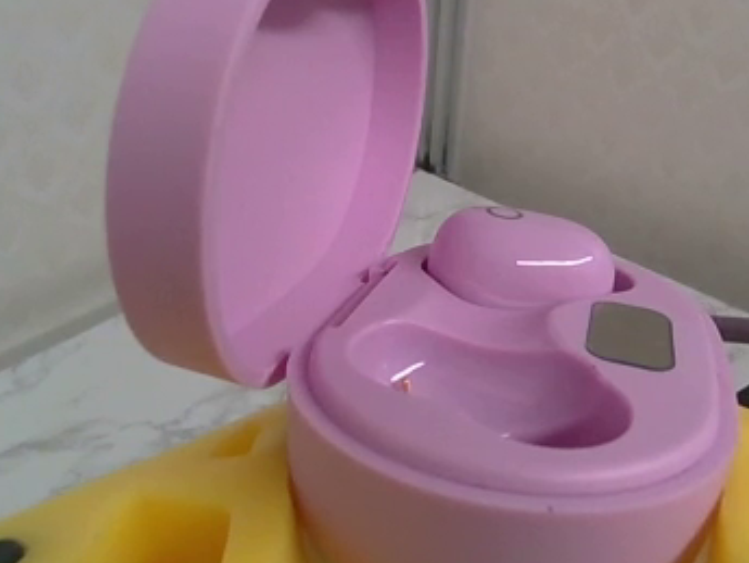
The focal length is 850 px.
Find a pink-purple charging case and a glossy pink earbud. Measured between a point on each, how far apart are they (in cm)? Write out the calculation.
Pink-purple charging case: at (511, 488), depth ≈ 5.8 cm
Glossy pink earbud: at (496, 255), depth ≈ 9.3 cm
Offset in the image plane ≈ 1.3 cm
Depth offset = 9.3 − 5.8 = 3.5 cm
Total distance = √(offset in the image plane² + depth offset²) = √(1.3² + 3.5²) = 3.7 cm
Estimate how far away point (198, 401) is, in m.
0.595
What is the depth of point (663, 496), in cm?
6.0
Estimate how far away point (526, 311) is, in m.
0.090
